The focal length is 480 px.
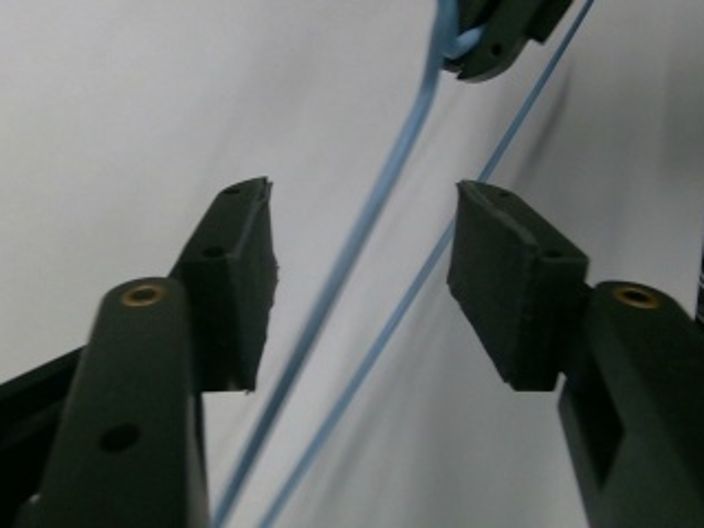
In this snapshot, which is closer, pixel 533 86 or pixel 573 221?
pixel 573 221

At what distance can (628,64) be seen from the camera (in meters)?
0.322

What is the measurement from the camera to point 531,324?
0.089 meters

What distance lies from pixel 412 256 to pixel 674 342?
0.609ft

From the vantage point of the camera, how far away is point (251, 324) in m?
0.093

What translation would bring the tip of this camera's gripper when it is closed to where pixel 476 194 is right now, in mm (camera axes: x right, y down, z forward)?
(27, -11, 3)

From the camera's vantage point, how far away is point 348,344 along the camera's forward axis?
0.237 m

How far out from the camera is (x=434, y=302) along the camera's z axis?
0.250m

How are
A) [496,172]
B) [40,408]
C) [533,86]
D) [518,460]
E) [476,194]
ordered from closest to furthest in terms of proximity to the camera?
[40,408], [476,194], [518,460], [496,172], [533,86]

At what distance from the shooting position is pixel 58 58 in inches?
10.68

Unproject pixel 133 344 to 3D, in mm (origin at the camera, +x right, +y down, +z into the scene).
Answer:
(-31, 11, 67)

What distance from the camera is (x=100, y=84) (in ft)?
0.881

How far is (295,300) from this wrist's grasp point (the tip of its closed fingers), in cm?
13.8

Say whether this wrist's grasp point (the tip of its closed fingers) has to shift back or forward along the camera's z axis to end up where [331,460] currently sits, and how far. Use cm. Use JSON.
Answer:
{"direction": "forward", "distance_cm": 10.9}

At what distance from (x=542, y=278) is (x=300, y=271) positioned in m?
0.172

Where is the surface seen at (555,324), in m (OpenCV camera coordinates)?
(0.038, 0.011, 0.089)

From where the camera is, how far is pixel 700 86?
32.4 centimetres

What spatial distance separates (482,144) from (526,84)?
0.188ft

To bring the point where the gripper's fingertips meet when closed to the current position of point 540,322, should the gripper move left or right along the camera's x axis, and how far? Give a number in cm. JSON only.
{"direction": "right", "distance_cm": 3.3}

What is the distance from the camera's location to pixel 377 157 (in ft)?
0.900

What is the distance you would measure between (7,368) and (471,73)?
9.09 inches

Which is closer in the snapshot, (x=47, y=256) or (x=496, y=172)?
(x=47, y=256)

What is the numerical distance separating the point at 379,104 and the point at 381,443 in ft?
0.624

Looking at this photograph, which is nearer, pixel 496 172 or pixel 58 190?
pixel 58 190

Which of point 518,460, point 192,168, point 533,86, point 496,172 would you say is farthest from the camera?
point 533,86

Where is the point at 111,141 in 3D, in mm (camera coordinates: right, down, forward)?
(-133, -67, 257)

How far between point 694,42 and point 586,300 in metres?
0.356
